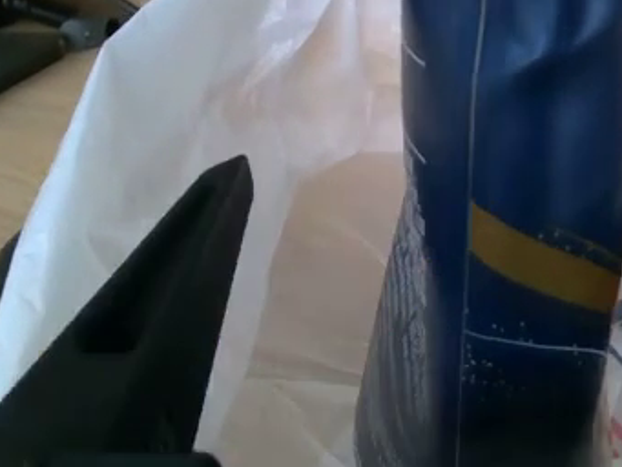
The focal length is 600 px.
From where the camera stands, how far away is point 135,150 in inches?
5.27

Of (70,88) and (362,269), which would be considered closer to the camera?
(362,269)

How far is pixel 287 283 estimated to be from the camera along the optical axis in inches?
7.91

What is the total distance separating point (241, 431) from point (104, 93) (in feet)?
0.301

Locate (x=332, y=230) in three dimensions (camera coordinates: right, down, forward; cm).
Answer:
(0.8, -0.1, 21.9)

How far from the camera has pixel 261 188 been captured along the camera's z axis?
7.62 inches

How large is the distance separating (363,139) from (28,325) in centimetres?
14.5

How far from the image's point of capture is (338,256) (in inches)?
8.42

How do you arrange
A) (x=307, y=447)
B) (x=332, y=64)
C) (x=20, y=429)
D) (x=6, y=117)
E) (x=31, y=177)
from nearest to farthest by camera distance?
(x=20, y=429), (x=307, y=447), (x=332, y=64), (x=31, y=177), (x=6, y=117)

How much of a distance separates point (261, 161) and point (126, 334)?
0.109m

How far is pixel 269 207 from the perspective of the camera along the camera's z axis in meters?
0.201

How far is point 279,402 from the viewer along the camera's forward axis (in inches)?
6.89

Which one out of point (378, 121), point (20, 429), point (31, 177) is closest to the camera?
point (20, 429)

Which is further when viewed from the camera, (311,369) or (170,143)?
(311,369)

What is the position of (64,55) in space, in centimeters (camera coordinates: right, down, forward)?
(-17.5, -12.9, 46.0)

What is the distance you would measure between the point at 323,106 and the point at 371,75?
2.0 cm

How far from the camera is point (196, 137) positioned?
0.514 ft

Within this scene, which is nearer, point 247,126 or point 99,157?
point 99,157

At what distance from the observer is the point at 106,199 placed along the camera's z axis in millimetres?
124

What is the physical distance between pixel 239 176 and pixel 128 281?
0.035 m

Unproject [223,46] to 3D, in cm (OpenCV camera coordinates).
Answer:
(-2.3, -4.9, 16.0)

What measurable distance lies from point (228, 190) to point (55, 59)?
39.0cm

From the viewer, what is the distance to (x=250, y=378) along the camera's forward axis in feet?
0.581
